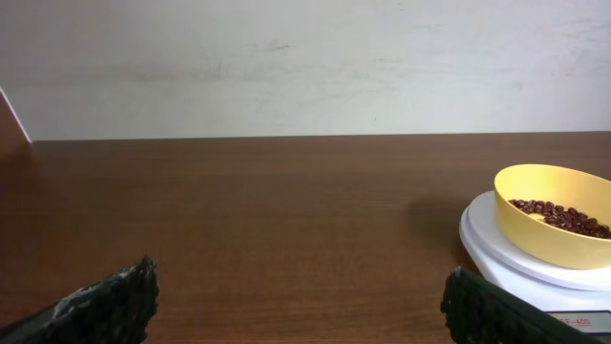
Q1. What's the range from the camera to the spot at 192,145? Roughly is fine.
A1. ~23 inches

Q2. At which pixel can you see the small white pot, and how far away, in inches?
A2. I can't tell, because I don't see any small white pot.

Q3. Give a pixel on the bowl, and its distance along the optical axis in inches.
A3. 559,243, 10 inches

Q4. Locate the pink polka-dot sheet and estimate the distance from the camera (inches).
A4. The camera can't see the pink polka-dot sheet from here.

